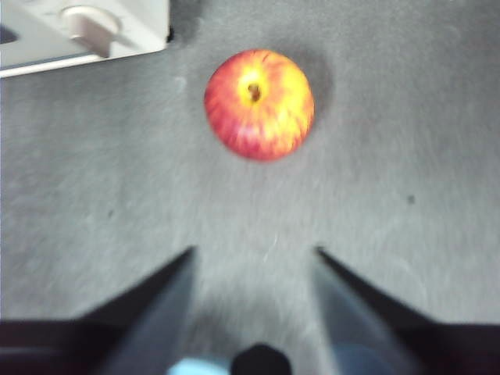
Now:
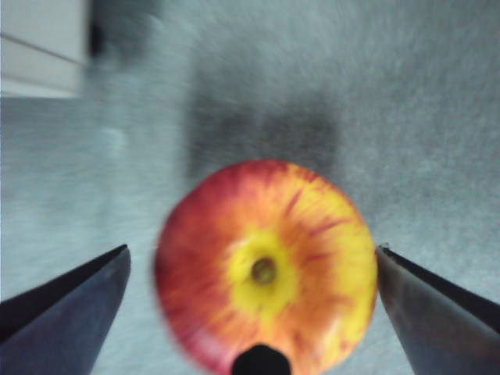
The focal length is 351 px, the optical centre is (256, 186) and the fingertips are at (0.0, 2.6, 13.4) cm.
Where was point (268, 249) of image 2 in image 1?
[255, 79]
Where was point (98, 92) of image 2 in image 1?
[172, 60]
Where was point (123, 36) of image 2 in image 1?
[184, 30]
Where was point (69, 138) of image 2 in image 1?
[157, 86]
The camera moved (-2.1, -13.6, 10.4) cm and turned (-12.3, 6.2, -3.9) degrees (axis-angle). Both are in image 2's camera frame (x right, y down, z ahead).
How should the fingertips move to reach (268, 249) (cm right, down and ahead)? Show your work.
Same point in image 1: (255, 79)
Lens distortion: small
Without the rotation = (255, 79) rotated by (12.3, -6.2, 3.9) degrees = (226, -13)
Parallax in y = -13 - 249 = -262 px
Pixels from centre = -13 - 186 = -199 px
Depth = (focal length × move down - pixels from centre × move ahead) / parallax = (351 × (-13.6) - (-199) × 10.4) / (-262) = (-4773.6 - (-2069.6)) / (-262) = -2704 / (-262) = 10.3 cm
Right of the camera = (x - centre x) × depth / focal length = (268 - 256) × 10.3 / 351 = 0.4 cm
Down from the camera = (y - centre y) × depth / focal length = (249 - 186) × 10.3 / 351 = 1.8 cm
From the fingertips = (right, down, depth) - fingertips = (0.4, 1.8, 10.3) - (0.0, 2.6, 13.4) = (0.4, -0.8, -3.1) cm
Between the fingers? maybe
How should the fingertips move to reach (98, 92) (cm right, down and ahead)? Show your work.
Same point in image 1: (172, 60)
Lens distortion: small
Without the rotation = (172, 60) rotated by (12.3, -6.2, 3.9) degrees = (131, -48)
Parallax in y = -48 - 92 = -140 px
Pixels from centre = -48 - 186 = -234 px
Depth = (focal length × move down - pixels from centre × move ahead) / parallax = (351 × (-13.6) - (-234) × 10.4) / (-140) = (-4773.6 - (-2433.6)) / (-140) = -2340 / (-140) = 16.7 cm
Right of the camera = (x - centre x) × depth / focal length = (98 - 256) × 16.7 / 351 = -7.5 cm
Down from the camera = (y - centre y) × depth / focal length = (92 - 186) × 16.7 / 351 = -4.5 cm
From the fingertips = (right, down, depth) - fingertips = (-7.5, -4.5, 16.7) - (0.0, 2.6, 13.4) = (-7.5, -7.1, 3.3) cm
Between the fingers? no
